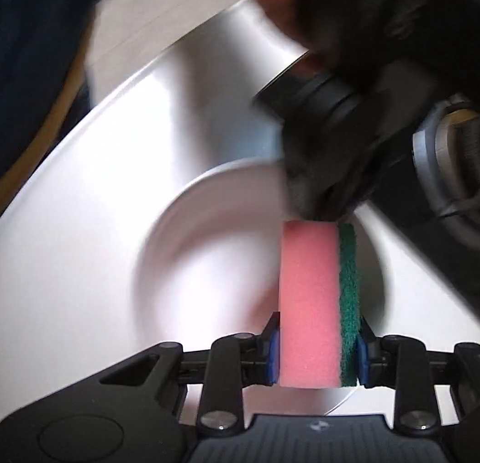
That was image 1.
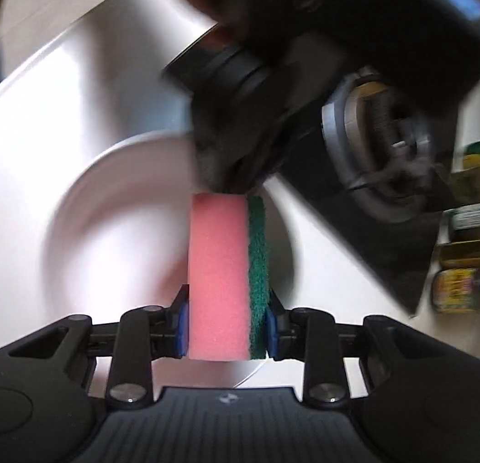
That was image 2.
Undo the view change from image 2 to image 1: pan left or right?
right
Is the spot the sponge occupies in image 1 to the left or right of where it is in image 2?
right
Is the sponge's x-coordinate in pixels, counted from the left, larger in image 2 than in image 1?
no
